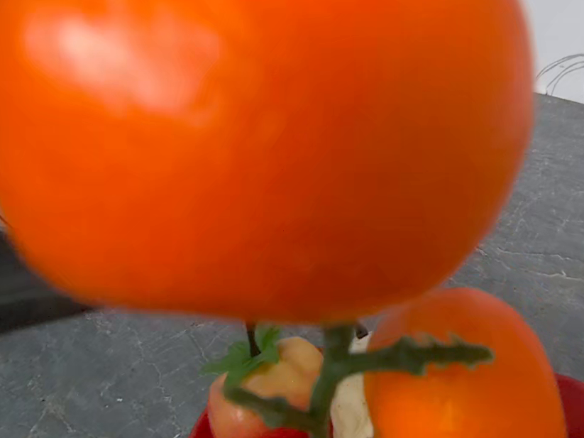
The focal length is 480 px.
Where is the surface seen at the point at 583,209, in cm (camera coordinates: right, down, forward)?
(25.3, -1.0, 36.8)

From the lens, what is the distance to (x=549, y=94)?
61.5 centimetres

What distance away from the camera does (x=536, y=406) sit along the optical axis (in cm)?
6.7

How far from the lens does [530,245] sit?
35.2 cm

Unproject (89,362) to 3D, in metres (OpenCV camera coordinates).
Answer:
(-0.138, 0.100, 0.398)

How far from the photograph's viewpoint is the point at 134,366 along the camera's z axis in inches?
14.93

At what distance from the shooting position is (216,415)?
221 mm

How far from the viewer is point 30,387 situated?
39.6 cm

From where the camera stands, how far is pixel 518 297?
1.030 feet

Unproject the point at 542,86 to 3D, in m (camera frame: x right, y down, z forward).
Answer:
(0.356, -0.180, 0.626)

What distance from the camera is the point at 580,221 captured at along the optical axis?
0.36m

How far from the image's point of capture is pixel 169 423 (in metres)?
0.33
